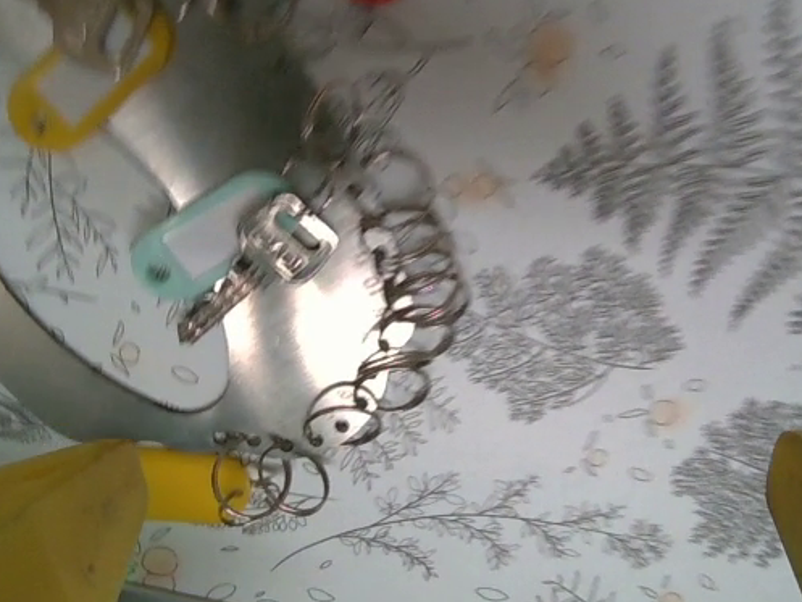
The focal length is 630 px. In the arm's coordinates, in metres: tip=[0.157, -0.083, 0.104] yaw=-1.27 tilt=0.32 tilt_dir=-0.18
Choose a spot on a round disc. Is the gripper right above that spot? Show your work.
Round disc: pixel (66, 249)
Where the gripper would land: (403, 298)
Error right in the image ≈ -0.093 m
Error up in the image ≈ 0.018 m
Image right, in the arm's axes = (cos(yaw), sin(yaw)) = (cos(-1.27), sin(-1.27)) = (0.296, -0.955)
Image up, in the arm's axes = (-sin(yaw), cos(yaw)) = (0.955, 0.296)
Move = error right × image right + error up × image up = -0.093 × (0.296, -0.955) + 0.018 × (0.955, 0.296) = (-0.010, 0.094) m
New position = tip + move = (0.157, -0.083) + (-0.010, 0.094) = (0.147, 0.011) m
Length of the move = √((-0.010)² + 0.094²) = 0.095 m
Lined up (within 0.02 m)? 0.095 ≥ 0.02, so no
